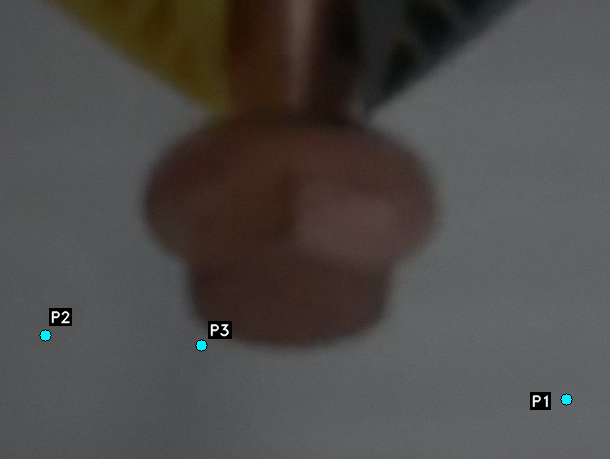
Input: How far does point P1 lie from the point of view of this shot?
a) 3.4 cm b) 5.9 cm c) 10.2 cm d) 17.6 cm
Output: d)
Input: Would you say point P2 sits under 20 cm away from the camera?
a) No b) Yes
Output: b)
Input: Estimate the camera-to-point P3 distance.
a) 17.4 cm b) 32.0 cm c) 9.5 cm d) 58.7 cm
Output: a)
